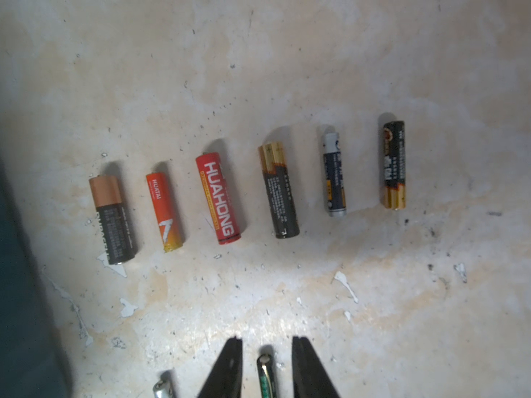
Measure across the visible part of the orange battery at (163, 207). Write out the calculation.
True span ≈ 4.2 cm
Edges: (155, 173), (174, 249)
Span in pixels = √((174 − 155)² + (249 − 173)²) = 78 px
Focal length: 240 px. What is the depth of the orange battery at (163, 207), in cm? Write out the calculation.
Depth = focal length × true span ÷ span in pixels = 240 × 4.2 ÷ 78 = 12.9 cm
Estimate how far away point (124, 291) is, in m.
0.156
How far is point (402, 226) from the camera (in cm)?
13.9
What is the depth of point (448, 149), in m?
0.134
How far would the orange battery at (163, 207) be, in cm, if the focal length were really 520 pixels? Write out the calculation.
Depth = focal length × true span ÷ span in pixels = 520 × 4.2 ÷ 78 = 28.0 cm
